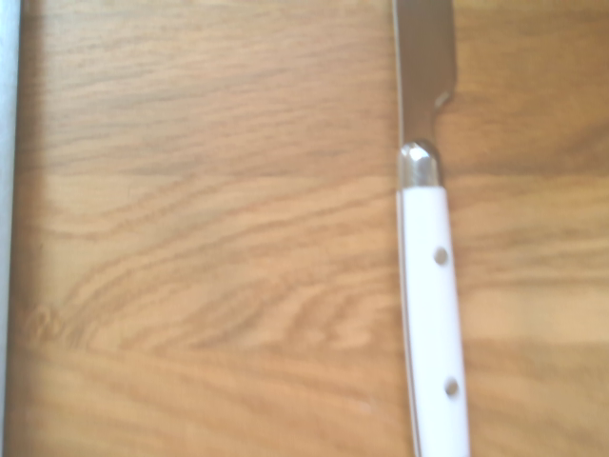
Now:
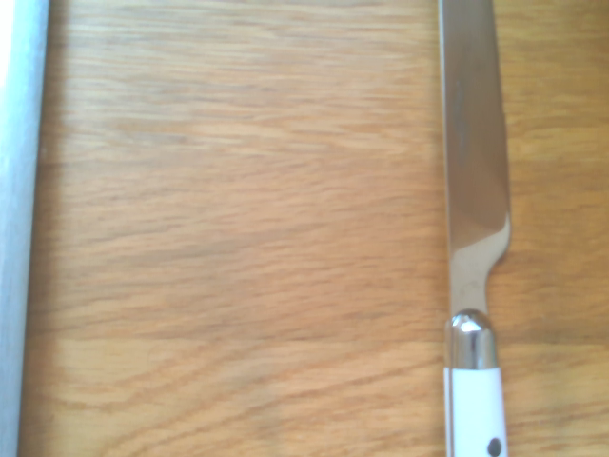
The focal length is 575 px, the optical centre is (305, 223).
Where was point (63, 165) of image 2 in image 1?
[44, 17]
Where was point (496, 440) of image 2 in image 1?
[442, 249]
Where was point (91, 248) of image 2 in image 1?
[72, 93]
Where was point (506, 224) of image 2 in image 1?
[452, 65]
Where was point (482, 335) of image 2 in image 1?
[430, 160]
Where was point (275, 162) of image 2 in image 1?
[240, 12]
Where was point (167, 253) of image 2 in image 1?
[143, 97]
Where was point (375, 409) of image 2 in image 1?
[336, 236]
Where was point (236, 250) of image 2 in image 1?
[206, 95]
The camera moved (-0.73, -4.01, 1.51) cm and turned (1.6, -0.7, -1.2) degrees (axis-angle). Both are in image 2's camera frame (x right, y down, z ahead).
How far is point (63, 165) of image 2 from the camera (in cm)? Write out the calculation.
Match in image 1: (44, 17)
Lens distortion: small
Corrected for the turn = (44, 17) rotated by (-1.6, 0.7, 1.2) degrees = (59, 31)
Disparity in y = 31 - 165 = -134 px
Pixels from centre = 31 - 223 = -192 px
Depth = (focal length · move down - pixels from centre · move ahead) / disparity = (575 · (-4.01) - (-192) · 1.51) / (-134) = (-2305.75 - (-289.92)) / (-134) = -2015.83 / (-134) = 15.0 cm
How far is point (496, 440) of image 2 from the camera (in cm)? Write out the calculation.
Match in image 1: (442, 249)
Lens distortion: small
Corrected for the turn = (442, 249) rotated by (-1.6, 0.7, 1.2) degrees = (449, 268)
Disparity in y = 268 - 440 = -172 px
Pixels from centre = 268 - 223 = 45 px
Depth = (focal length · move down - pixels from centre · move ahead) / disparity = (575 · (-4.01) - 45 · 1.51) / (-172) = (-2305.75 - 67.95) / (-172) = -2373.7 / (-172) = 13.8 cm
